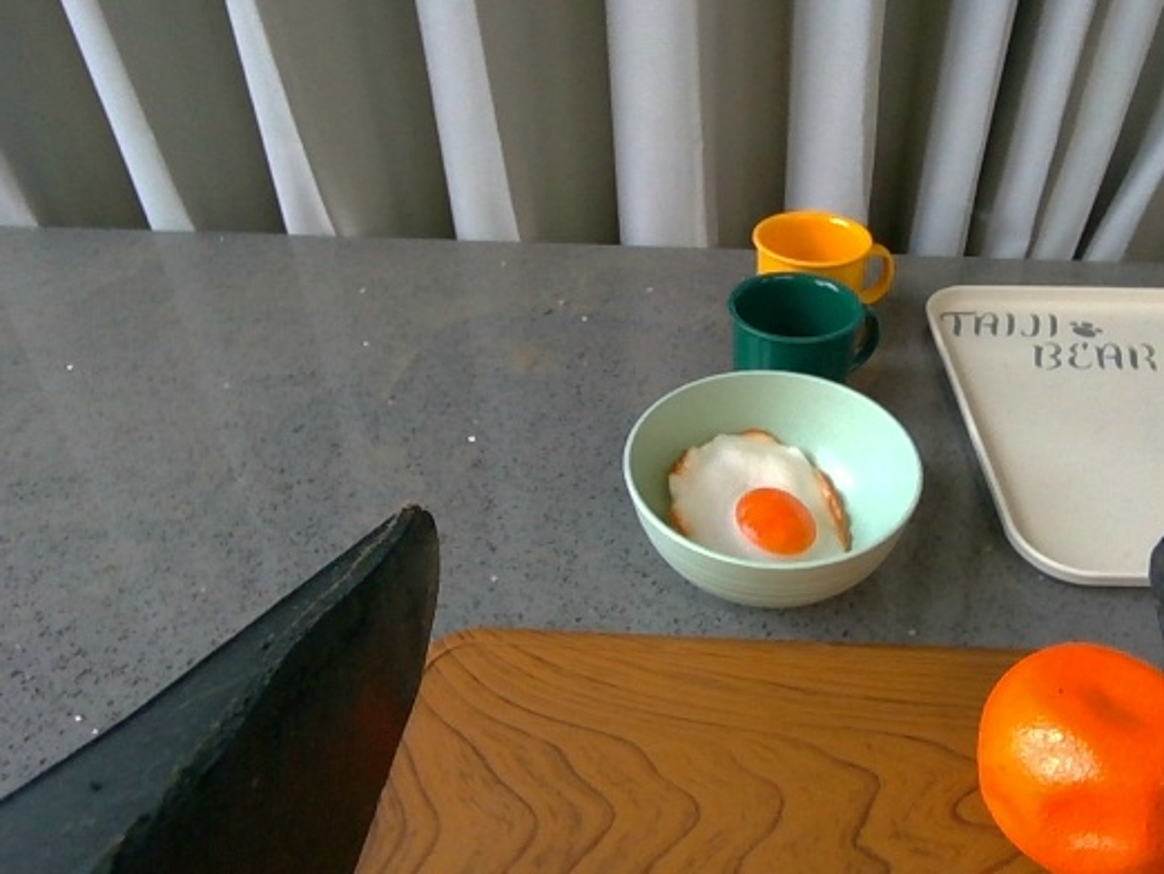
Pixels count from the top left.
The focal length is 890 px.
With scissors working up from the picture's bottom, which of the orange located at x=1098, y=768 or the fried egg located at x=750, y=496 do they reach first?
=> the orange
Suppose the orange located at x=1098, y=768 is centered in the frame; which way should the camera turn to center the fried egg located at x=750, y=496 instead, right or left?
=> left
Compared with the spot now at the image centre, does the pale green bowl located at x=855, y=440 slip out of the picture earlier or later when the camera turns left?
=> earlier
